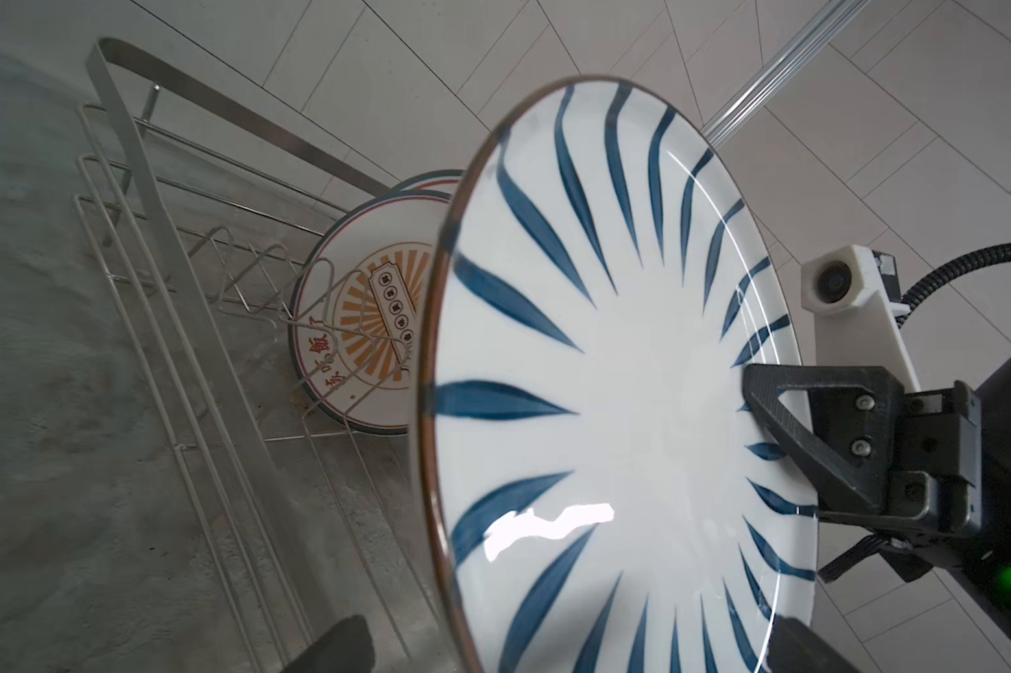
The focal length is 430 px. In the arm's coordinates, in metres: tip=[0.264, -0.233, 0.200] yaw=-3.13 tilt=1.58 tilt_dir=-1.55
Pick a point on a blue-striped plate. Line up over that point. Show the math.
Blue-striped plate: at (625, 513)
Going straight down, the gripper lands at: (562, 643)
Offset right in the image ≈ 0.001 m
Offset up in the image ≈ 0.023 m
Image right, in the arm's axes = (cos(yaw), sin(yaw)) = (cos(-3.13), sin(-3.13)) = (-1.000, -0.012)
Image up, in the arm's axes = (-sin(yaw), cos(yaw)) = (0.012, -1.000)
Move = offset right × image right + offset up × image up = 0.001 × (-1.000, -0.012) + 0.023 × (0.012, -1.000) = (-0.001, -0.023) m
Target = tip + move = (0.264, -0.233) + (-0.001, -0.023) = (0.263, -0.256) m
Length of the move = √((-0.001)² + (-0.023)²) = 0.023 m
Lined up to begin with (within 0.02 m)? 0.023 ≥ 0.02, so no
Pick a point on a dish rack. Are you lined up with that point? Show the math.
Dish rack: at (309, 513)
Going straight down, the gripper lands at: (562, 643)
Offset right in the image ≈ -0.042 m
Offset up in the image ≈ 0.161 m
Image right, in the arm's axes = (cos(yaw), sin(yaw)) = (cos(-3.13), sin(-3.13)) = (-1.000, -0.012)
Image up, in the arm's axes = (-sin(yaw), cos(yaw)) = (0.012, -1.000)
Move = offset right × image right + offset up × image up = -0.042 × (-1.000, -0.012) + 0.161 × (0.012, -1.000) = (0.044, -0.160) m
Target = tip + move = (0.264, -0.233) + (0.044, -0.160) = (0.308, -0.393) m
Length of the move = √(0.044² + (-0.160)²) = 0.166 m
Lined up (within 0.02 m)? 0.166 ≥ 0.02, so no
